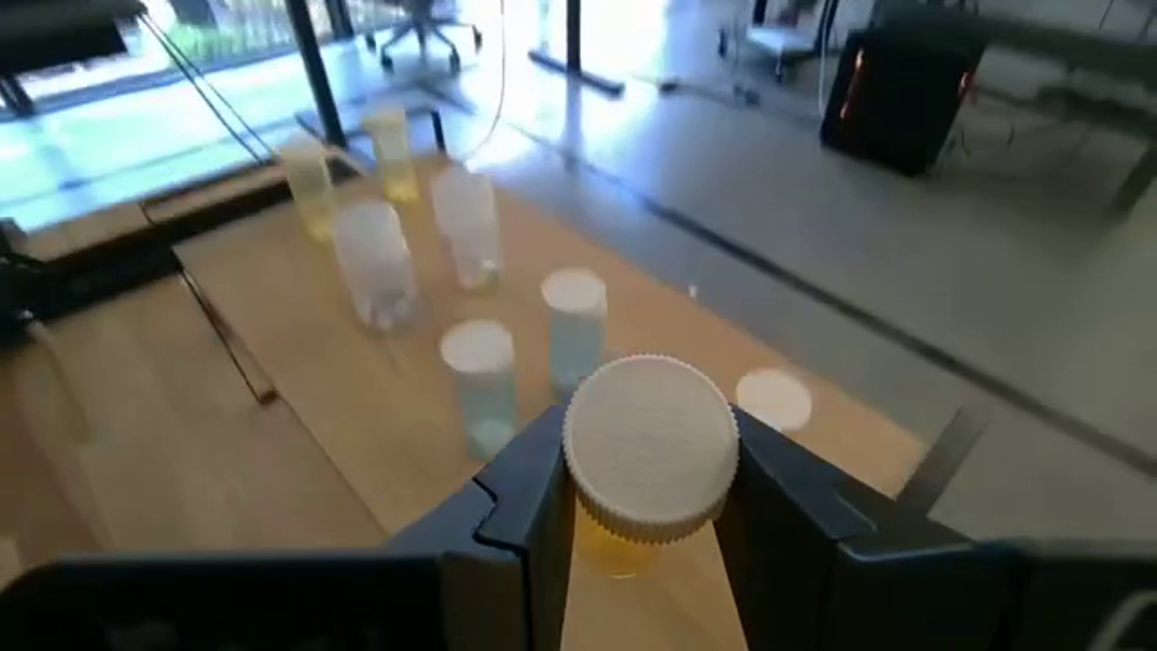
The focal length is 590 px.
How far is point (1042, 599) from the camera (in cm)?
3.6
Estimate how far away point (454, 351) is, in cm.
21.5
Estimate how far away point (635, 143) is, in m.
2.60
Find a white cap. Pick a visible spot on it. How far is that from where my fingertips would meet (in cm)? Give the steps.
Where the fingertips would meet: at (646, 425), depth ~ 10.9 cm
White cap: at (648, 425), depth ~ 8.6 cm
Forward = object depth - fingertip depth = 8.6 - 10.9 = -2.3 cm
Right of the fingertips ~ -0.2 cm
Down from the fingertips ~ -0.4 cm
Distance = sqrt(forward**2 + right**2 + down**2) = sqrt((-2.3)**2 + (-0.2)**2 + (-0.4)**2) = 2.3 cm
